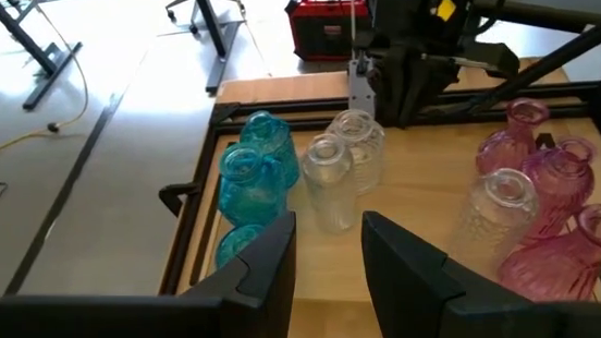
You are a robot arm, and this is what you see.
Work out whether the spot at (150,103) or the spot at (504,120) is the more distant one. The spot at (150,103)
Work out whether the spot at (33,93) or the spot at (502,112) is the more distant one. The spot at (33,93)
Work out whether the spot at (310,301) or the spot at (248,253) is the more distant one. The spot at (310,301)
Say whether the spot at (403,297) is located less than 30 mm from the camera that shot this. Nope
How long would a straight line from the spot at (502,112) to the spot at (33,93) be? 2831 mm
